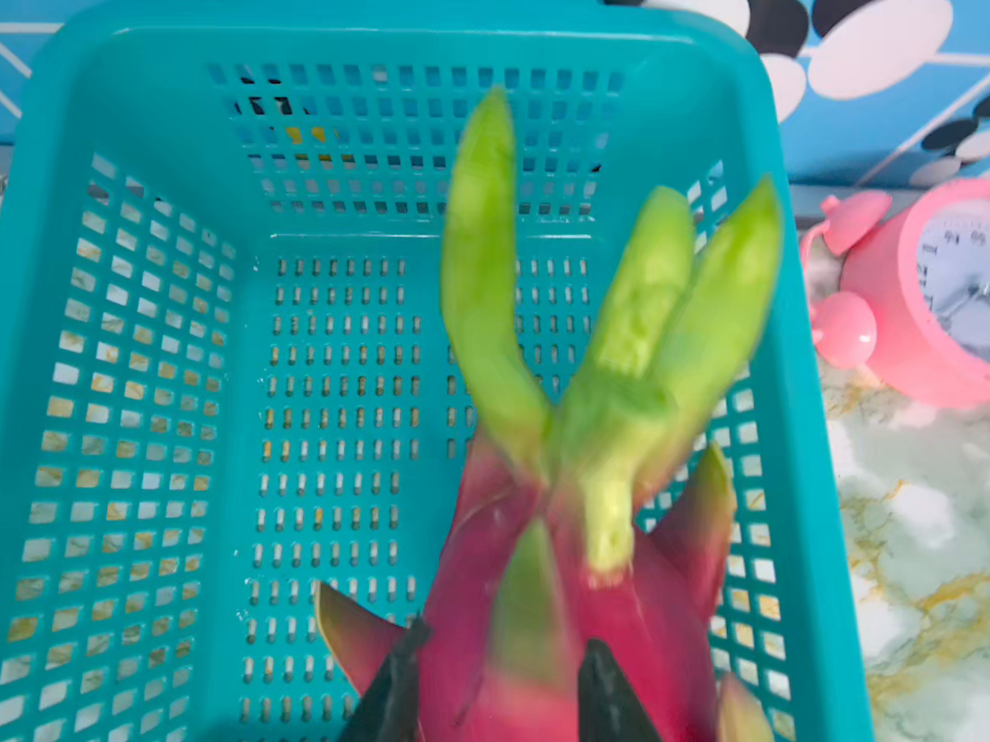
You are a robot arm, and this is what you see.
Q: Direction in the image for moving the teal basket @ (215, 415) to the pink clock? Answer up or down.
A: up
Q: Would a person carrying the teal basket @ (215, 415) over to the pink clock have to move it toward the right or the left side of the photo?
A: right
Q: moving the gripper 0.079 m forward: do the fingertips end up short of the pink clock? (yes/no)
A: yes
